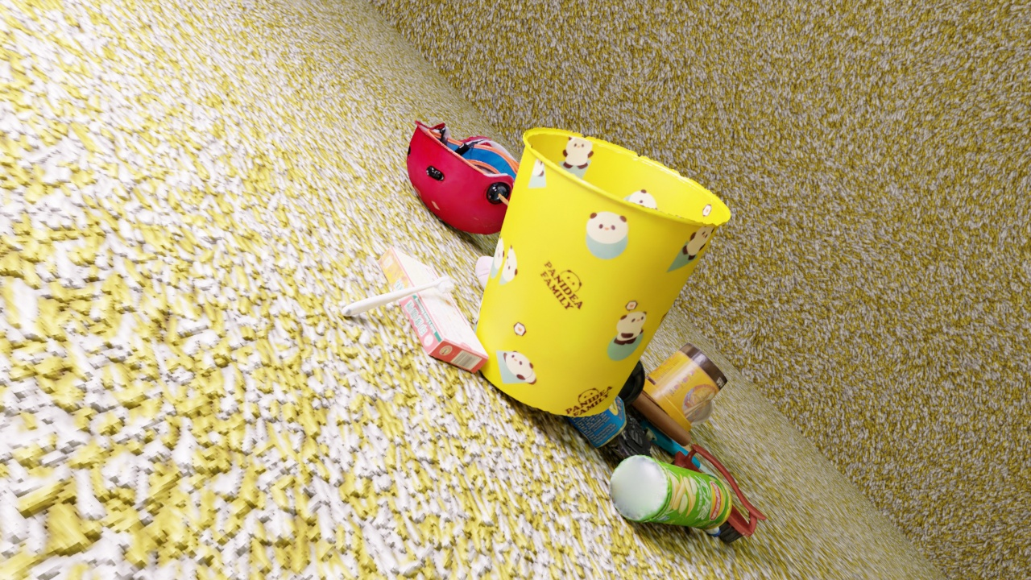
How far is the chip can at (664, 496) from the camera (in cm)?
87.5
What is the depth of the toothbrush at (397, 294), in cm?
73.9
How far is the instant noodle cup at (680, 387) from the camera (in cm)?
124.6
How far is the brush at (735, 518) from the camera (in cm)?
103.3
